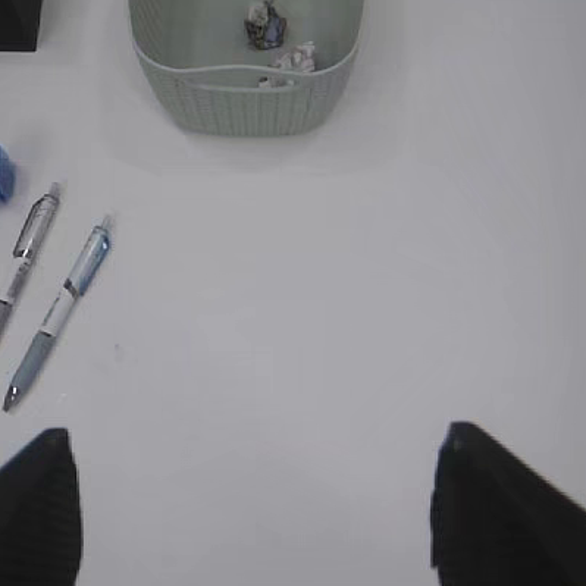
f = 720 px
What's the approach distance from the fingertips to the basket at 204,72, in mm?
365 millimeters

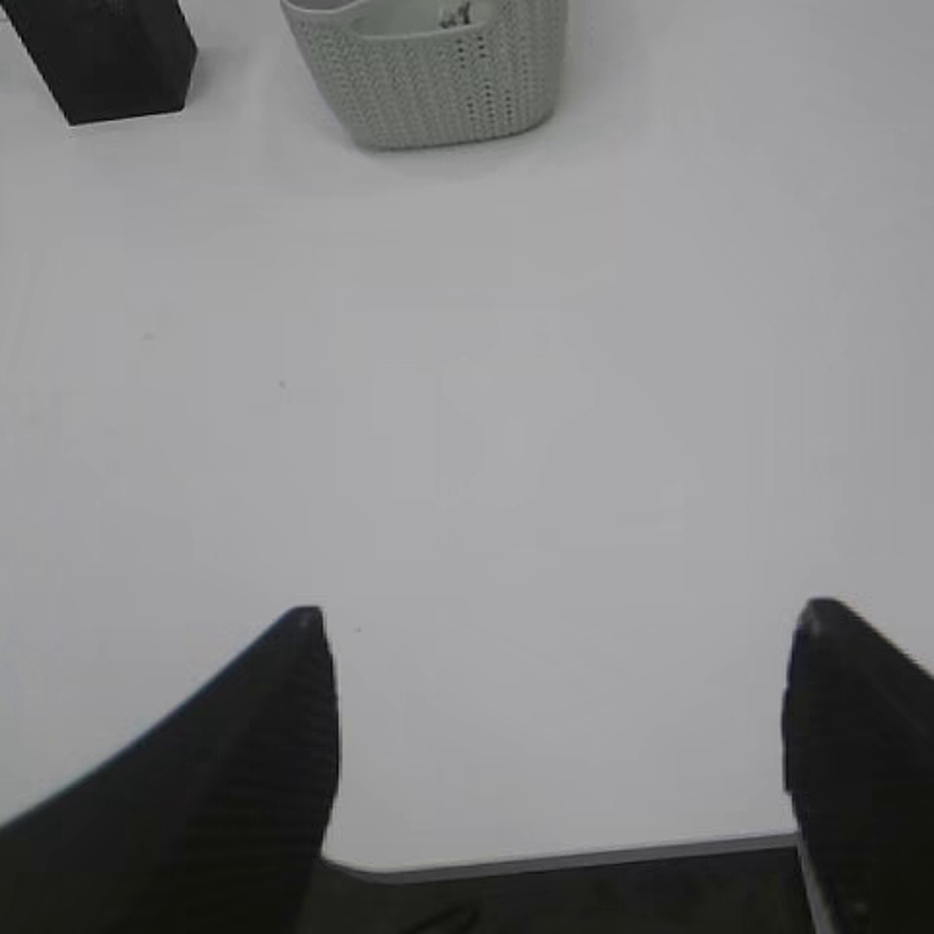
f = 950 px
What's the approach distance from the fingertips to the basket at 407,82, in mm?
437 millimeters

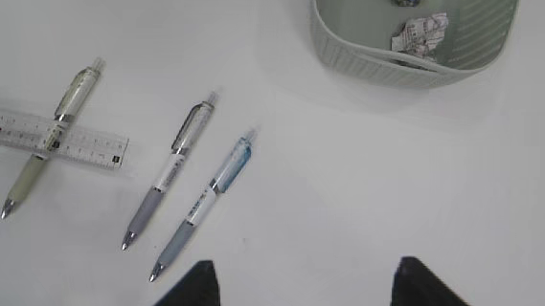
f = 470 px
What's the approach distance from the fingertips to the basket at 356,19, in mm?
355 millimeters

